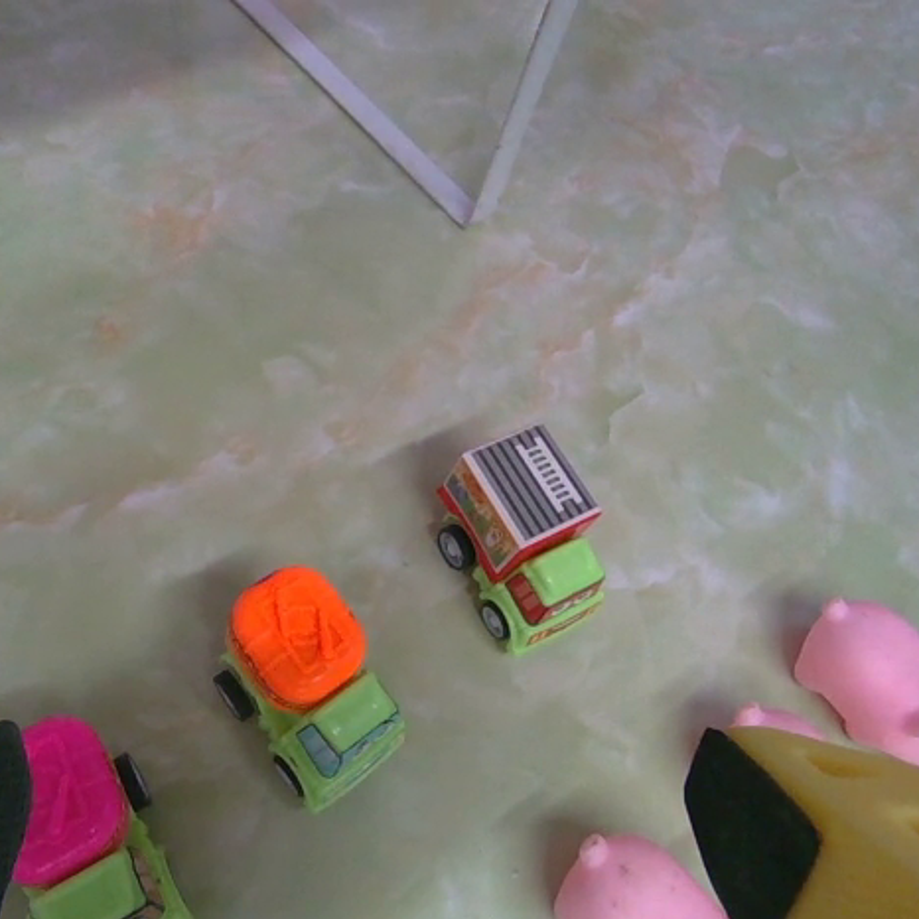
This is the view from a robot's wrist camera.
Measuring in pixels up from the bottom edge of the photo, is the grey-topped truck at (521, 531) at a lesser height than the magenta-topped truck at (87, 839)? no
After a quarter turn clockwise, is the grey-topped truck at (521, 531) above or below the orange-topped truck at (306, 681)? below
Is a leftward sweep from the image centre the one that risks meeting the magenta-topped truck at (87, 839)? yes
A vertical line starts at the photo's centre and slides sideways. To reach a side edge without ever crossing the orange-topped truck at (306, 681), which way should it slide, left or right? right
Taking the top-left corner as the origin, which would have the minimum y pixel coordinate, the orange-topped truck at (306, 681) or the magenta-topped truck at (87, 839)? the orange-topped truck
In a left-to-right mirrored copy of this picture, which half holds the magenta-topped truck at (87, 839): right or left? right
